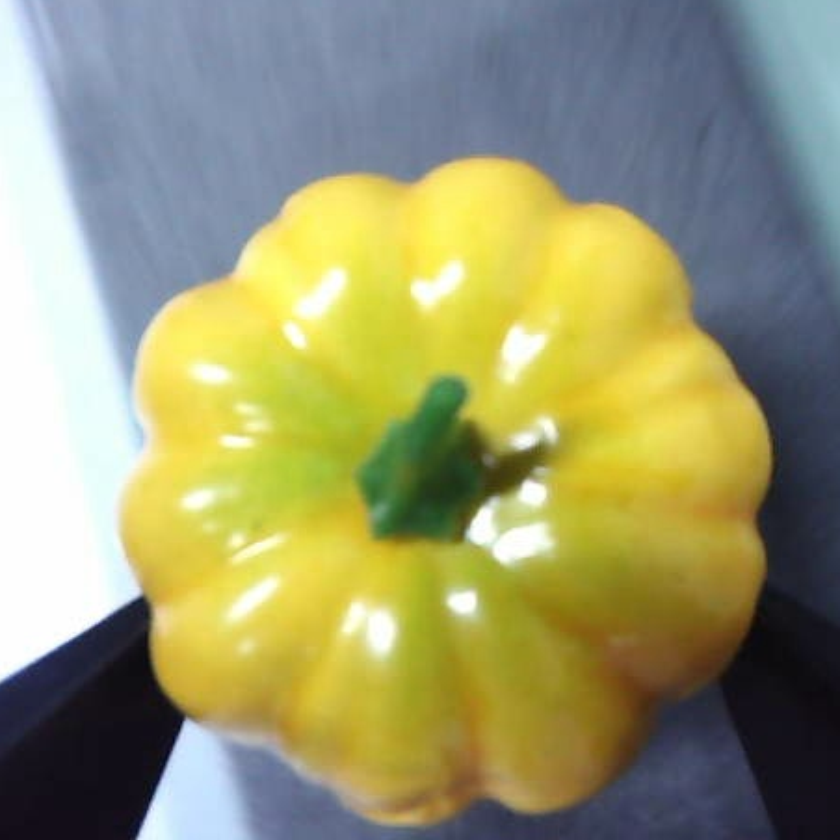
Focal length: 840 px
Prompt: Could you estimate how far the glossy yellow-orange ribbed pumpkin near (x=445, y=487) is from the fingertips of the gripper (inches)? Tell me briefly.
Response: The glossy yellow-orange ribbed pumpkin near (x=445, y=487) is located 1.5in from the end effector's fingertips.

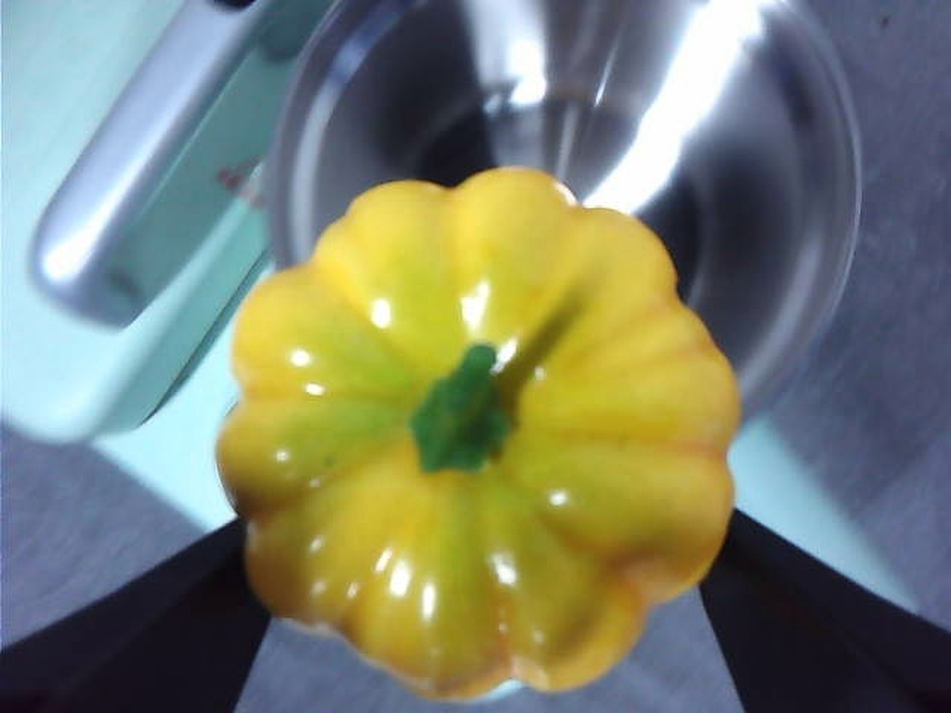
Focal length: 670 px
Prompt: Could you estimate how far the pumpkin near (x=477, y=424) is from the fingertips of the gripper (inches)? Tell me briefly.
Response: The pumpkin near (x=477, y=424) is located 1.5in from the end effector's fingertips.

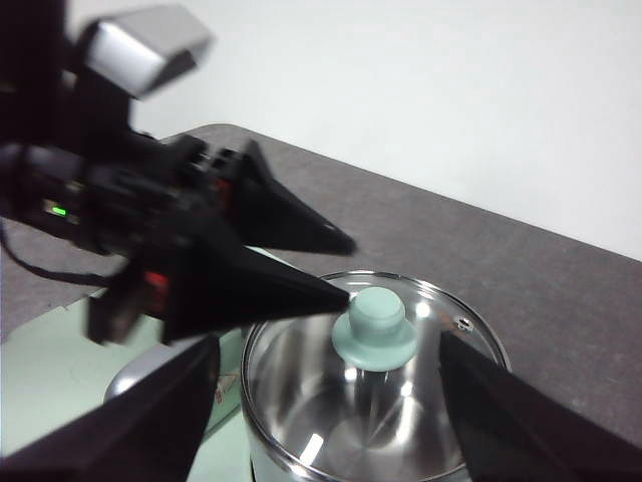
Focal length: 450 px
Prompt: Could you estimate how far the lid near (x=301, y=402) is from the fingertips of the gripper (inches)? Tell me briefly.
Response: The lid near (x=301, y=402) is located 7.7in from the end effector's fingertips.

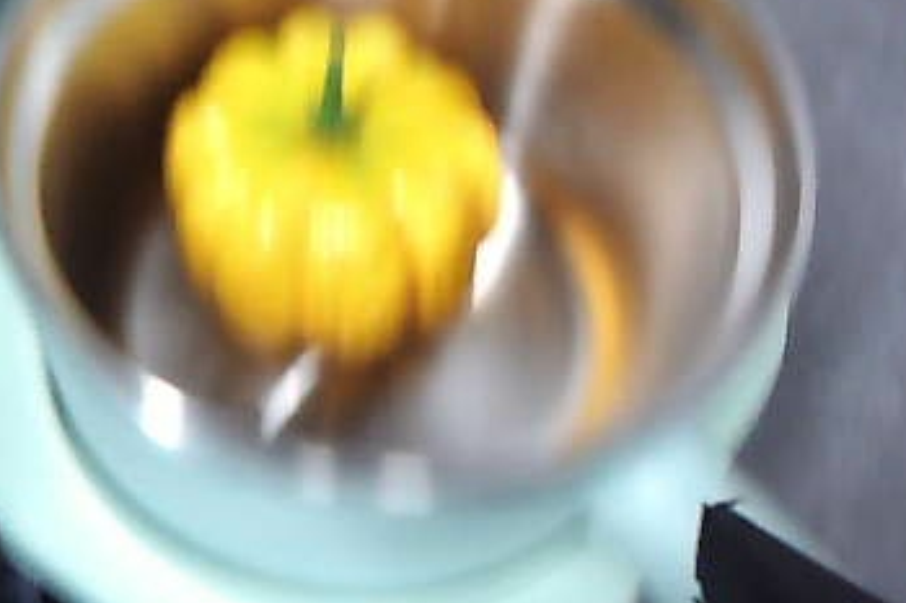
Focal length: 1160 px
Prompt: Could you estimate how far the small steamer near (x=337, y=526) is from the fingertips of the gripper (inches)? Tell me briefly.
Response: The small steamer near (x=337, y=526) is located 3.2in from the end effector's fingertips.

